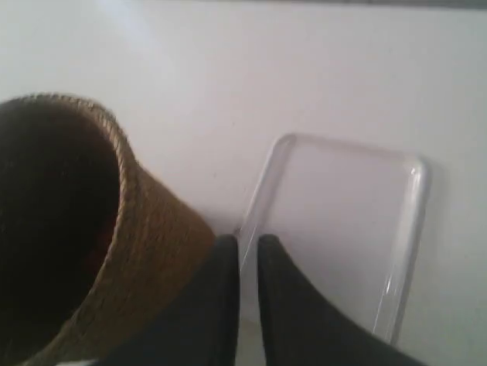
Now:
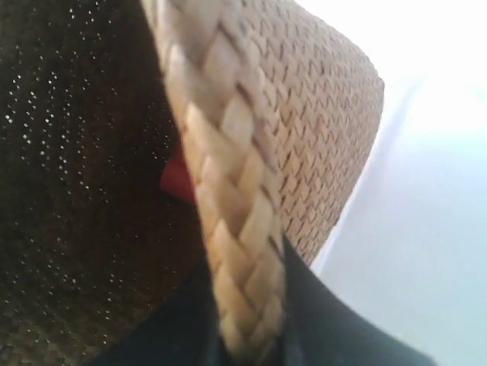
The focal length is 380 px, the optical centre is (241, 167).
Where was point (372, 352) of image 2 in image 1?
on the gripper
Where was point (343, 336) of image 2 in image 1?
on the gripper
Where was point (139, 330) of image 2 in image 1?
on the gripper
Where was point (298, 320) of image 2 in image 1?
on the gripper
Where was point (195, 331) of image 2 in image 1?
on the gripper
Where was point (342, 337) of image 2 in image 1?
on the gripper
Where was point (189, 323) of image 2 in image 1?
on the gripper
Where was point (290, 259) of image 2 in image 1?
on the gripper
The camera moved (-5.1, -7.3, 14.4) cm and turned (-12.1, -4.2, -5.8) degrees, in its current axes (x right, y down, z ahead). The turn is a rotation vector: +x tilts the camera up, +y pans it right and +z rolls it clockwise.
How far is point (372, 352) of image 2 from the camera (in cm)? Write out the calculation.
Match in image 1: it moves with the camera, so can't triangulate
Estimated depth ~ 6.4 cm
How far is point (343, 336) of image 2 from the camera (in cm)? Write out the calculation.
Match in image 1: it moves with the camera, so can't triangulate
Estimated depth ~ 6.9 cm
